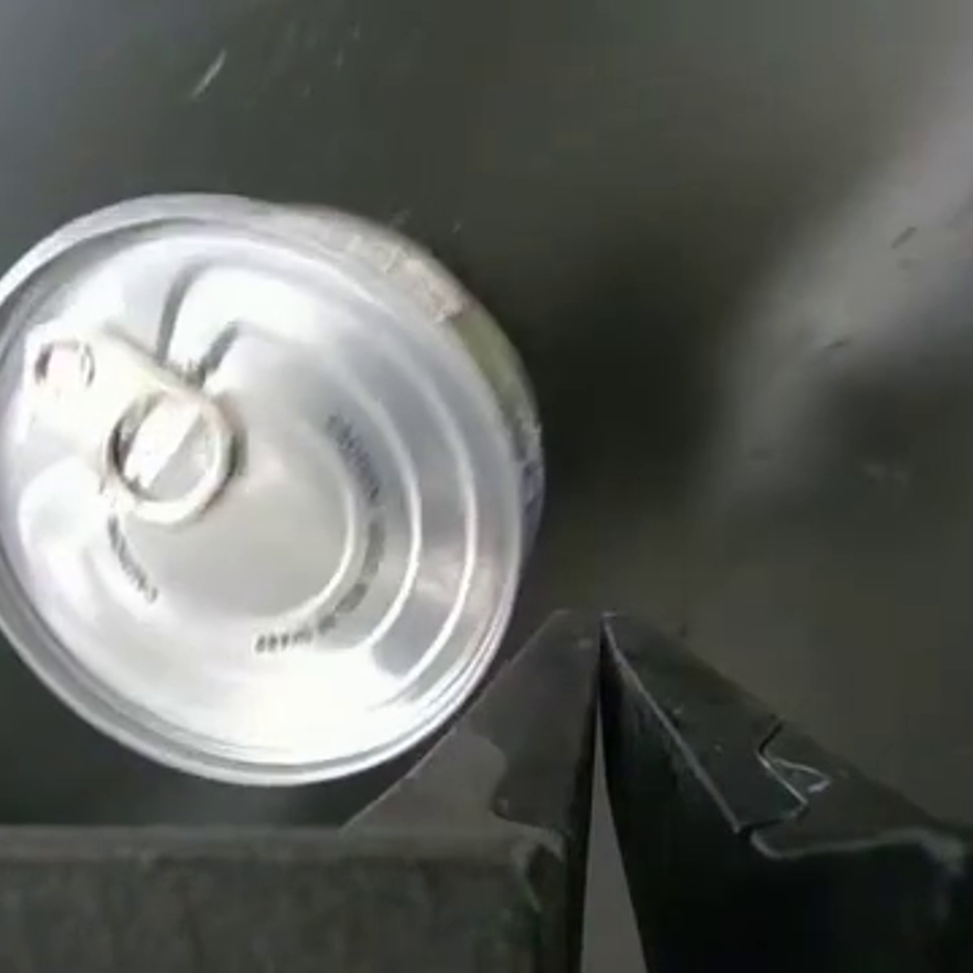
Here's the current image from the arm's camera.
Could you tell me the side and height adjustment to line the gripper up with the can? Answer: Slide 0.048 m left and 0.018 m up.
